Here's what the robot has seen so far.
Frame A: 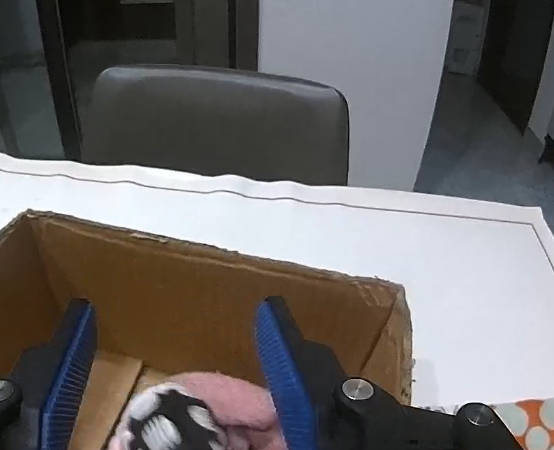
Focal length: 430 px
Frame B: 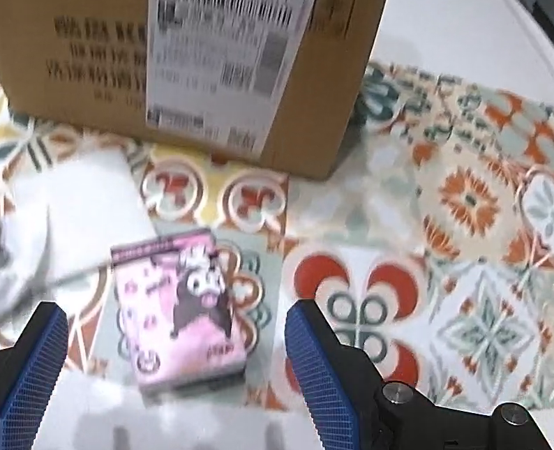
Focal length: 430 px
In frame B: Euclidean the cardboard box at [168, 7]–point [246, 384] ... 183 mm
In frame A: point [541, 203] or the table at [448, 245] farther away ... Point [541, 203]
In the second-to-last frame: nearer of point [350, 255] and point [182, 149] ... Point [350, 255]
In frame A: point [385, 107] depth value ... 1314 mm
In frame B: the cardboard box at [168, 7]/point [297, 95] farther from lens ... Point [297, 95]
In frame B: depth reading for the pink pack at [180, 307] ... 188 mm
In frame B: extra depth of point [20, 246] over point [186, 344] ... 29 mm
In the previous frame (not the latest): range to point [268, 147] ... 542 mm
